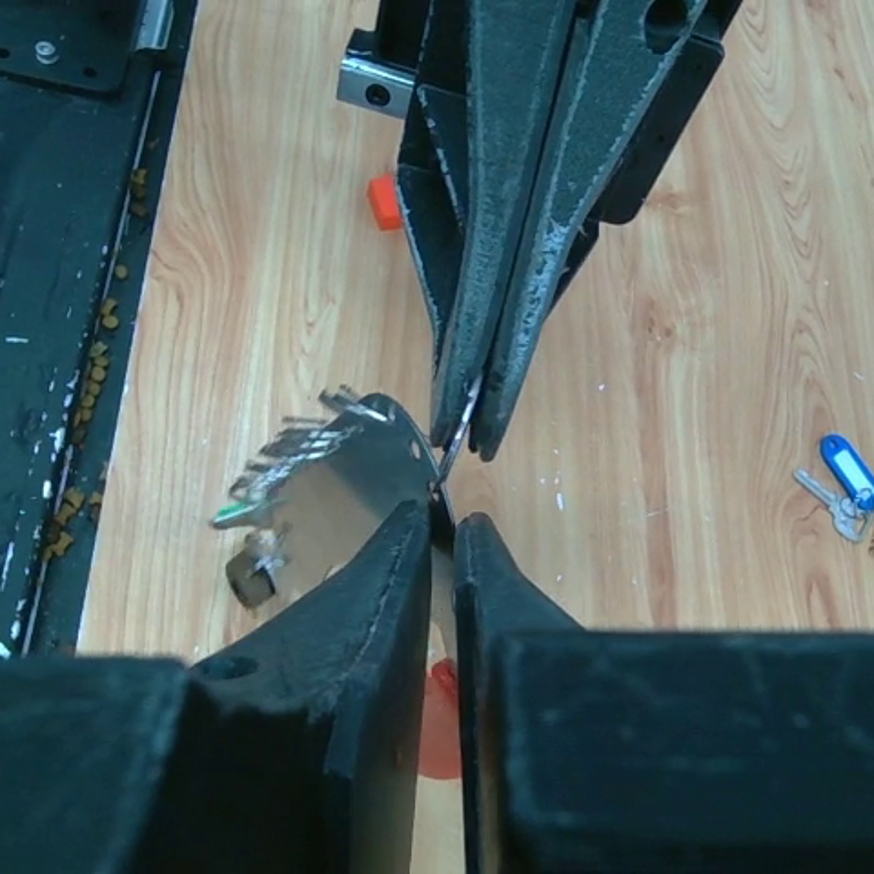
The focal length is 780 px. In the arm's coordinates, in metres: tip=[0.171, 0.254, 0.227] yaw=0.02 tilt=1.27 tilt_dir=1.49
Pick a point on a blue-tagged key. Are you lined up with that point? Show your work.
Blue-tagged key: pixel (849, 468)
Spot straight below the gripper: (313, 645)
Gap right in the image ~ 0.293 m
Gap up in the image ~ 0.105 m
Image right, in the arm's axes = (cos(yaw), sin(yaw)) = (cos(0.02), sin(0.02)) = (1.000, 0.020)
Image up, in the arm's axes = (-sin(yaw), cos(yaw)) = (-0.020, 1.000)
Move = gap right * image right + gap up * image up = 0.293 * (1.000, 0.020) + 0.105 * (-0.020, 1.000) = (0.291, 0.111) m
Goal = tip + move = (0.171, 0.254) + (0.291, 0.111) = (0.462, 0.365) m
Distance to move = sqrt(0.291**2 + 0.111**2) = 0.311 m
Lined up (within 0.02 m)? 0.311 >= 0.02, so no
